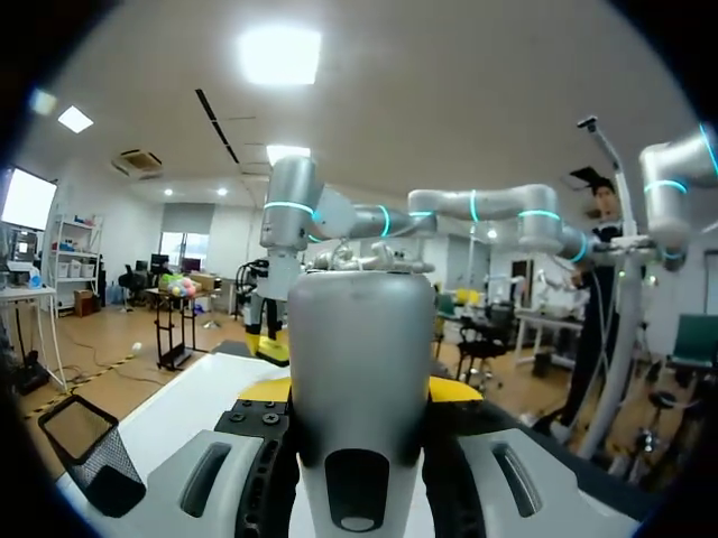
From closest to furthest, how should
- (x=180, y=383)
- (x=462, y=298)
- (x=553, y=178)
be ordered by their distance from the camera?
(x=180, y=383) < (x=553, y=178) < (x=462, y=298)

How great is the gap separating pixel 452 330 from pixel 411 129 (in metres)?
3.004

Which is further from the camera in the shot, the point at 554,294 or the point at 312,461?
the point at 554,294

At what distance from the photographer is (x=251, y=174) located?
3451 millimetres

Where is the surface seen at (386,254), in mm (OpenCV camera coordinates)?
(146, -151, 1582)

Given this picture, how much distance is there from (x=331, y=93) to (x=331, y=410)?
94.15 inches

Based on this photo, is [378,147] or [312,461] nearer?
[312,461]

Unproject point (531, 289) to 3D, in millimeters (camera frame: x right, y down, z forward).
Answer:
(3517, 258, 4136)

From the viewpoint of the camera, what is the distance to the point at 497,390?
1979mm

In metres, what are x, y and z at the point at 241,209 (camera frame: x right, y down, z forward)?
(-2.680, -1.497, 4.546)

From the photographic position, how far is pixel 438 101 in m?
1.649

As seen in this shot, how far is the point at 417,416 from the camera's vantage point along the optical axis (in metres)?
0.073

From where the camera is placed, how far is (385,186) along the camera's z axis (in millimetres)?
3802

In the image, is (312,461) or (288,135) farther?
(288,135)

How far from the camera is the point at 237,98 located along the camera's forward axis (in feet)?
5.182

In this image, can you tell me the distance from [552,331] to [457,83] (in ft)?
12.370

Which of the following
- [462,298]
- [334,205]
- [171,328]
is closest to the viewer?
[334,205]

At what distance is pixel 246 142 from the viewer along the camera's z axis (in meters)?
2.459

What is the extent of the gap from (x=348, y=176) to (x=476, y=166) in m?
1.956

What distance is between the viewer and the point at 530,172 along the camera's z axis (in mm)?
2411

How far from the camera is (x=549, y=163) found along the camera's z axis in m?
2.044

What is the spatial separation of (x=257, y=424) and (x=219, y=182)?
4720 millimetres

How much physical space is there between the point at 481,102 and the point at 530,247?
1.879 metres
